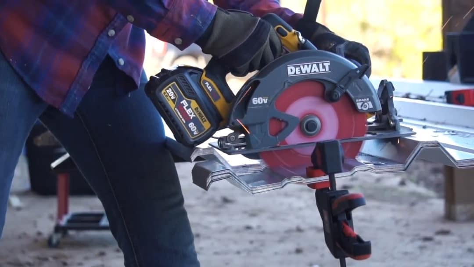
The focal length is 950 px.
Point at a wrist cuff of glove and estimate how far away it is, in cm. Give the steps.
Pixel: (206, 34)
Opposite edges: (199, 45), (216, 11)
Size in pixels = sqrt((216 - 199)^2 + (45 - 11)^2) = 38 px
Actual size ≈ 6.4 cm
Depth = focal length * actual size / size in pixels = 950 * 6.4 / 38 = 160.0 cm
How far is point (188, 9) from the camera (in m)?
1.572
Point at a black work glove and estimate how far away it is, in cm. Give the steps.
Pixel: (240, 41)
Opposite edges: (205, 31), (281, 52)
Size in pixels = sqrt((281 - 205)^2 + (52 - 31)^2) = 79 px
Actual size ≈ 13.3 cm
Depth = focal length * actual size / size in pixels = 950 * 13.3 / 79 = 159.9 cm
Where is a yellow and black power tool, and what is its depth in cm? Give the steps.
Pixel: (205, 91)
Opposite edges: (163, 118), (297, 31)
Size in pixels = sqrt((297 - 163)^2 + (118 - 31)^2) = 160 px
Actual size ≈ 27.7 cm
Depth = focal length * actual size / size in pixels = 950 * 27.7 / 160 = 164.5 cm
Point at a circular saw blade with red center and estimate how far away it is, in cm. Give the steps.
Pixel: (329, 120)
Opposite edges: (259, 153), (356, 109)
Size in pixels = sqrt((356 - 259)^2 + (153 - 109)^2) = 107 px
Actual size ≈ 19.0 cm
Depth = focal length * actual size / size in pixels = 950 * 19.0 / 107 = 168.7 cm
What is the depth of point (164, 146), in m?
1.817
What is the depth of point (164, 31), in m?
1.582
